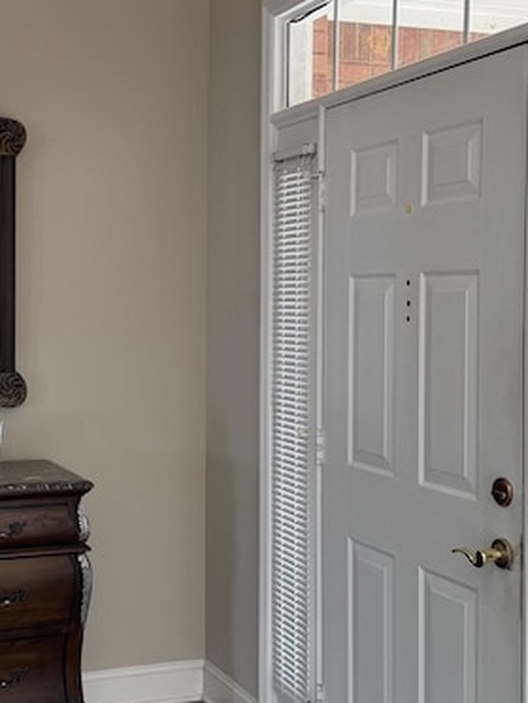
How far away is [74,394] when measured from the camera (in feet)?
14.0

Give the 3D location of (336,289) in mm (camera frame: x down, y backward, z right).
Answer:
(-187, -3490, 213)

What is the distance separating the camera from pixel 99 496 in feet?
14.2

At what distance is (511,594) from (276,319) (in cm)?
144

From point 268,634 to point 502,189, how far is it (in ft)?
6.23

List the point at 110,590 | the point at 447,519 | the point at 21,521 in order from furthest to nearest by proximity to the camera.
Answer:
1. the point at 110,590
2. the point at 21,521
3. the point at 447,519

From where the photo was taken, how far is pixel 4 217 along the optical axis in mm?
4050

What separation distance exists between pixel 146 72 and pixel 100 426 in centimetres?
135

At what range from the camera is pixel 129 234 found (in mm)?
4336

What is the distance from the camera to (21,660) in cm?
366

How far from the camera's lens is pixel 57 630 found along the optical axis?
12.1 ft

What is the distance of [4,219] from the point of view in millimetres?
4050

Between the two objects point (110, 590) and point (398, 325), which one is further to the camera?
point (110, 590)

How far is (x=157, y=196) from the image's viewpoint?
14.4 feet

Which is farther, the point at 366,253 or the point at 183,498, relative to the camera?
the point at 183,498

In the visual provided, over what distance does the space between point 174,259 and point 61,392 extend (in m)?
0.68

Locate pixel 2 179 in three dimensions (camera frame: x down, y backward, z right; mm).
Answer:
(-613, -4038, -933)

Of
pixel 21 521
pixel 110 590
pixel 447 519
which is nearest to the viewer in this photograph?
pixel 447 519

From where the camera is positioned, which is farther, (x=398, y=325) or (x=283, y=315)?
(x=283, y=315)

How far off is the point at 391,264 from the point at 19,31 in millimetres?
1778

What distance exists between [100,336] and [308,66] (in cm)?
127

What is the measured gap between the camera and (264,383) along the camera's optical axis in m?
3.95

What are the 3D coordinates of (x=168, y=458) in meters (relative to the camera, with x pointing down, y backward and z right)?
(0.41, -4.44, -0.37)
